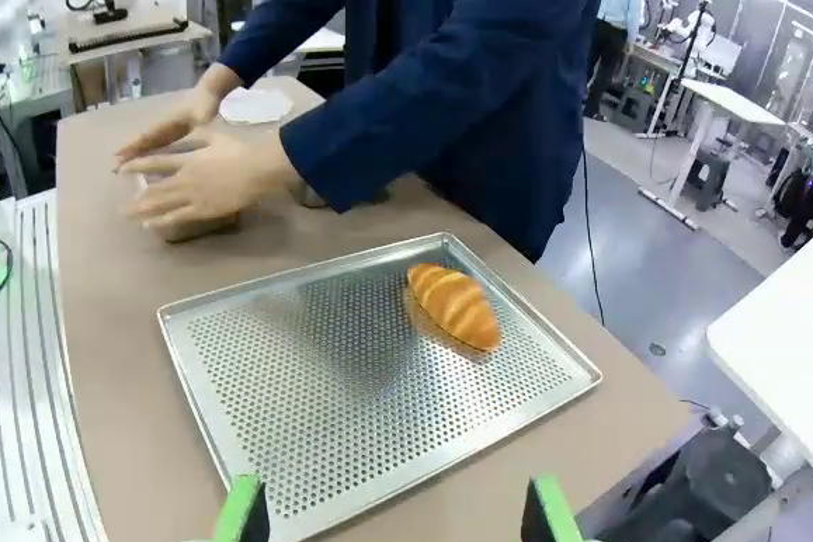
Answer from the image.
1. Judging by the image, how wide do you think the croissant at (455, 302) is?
2.5 inches
